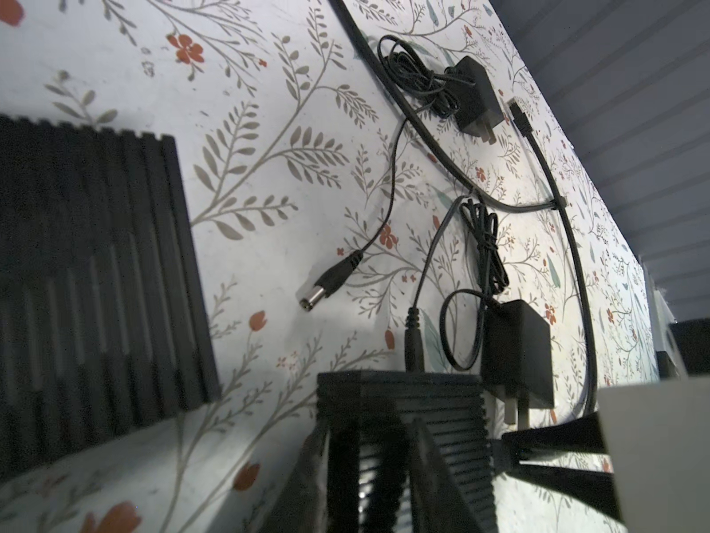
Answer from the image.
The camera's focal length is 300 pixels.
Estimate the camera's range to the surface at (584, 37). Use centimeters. 43.1 centimeters
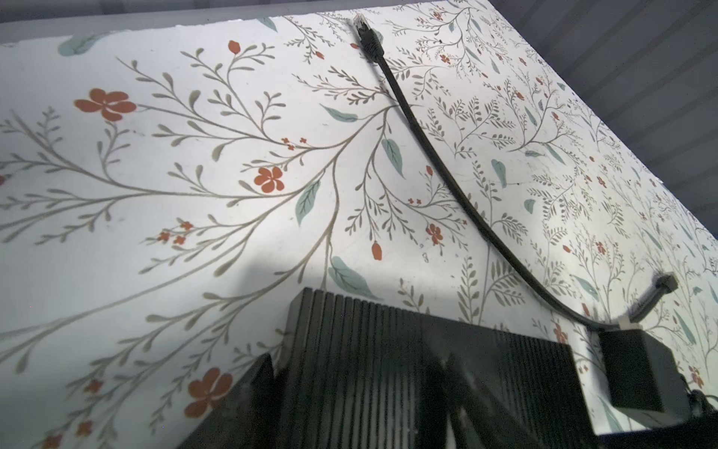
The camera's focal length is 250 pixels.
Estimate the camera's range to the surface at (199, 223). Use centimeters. 11.1 centimeters
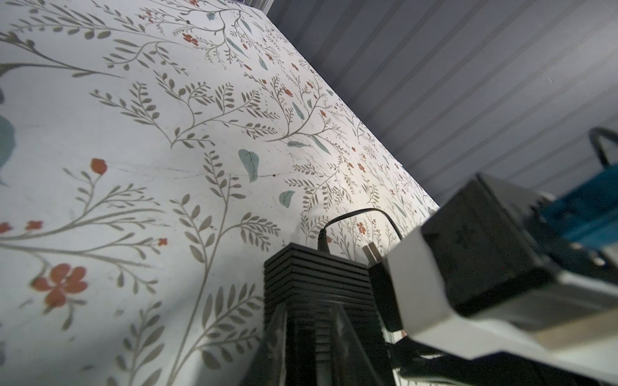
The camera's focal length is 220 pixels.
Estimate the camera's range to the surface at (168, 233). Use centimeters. 10.6 centimeters
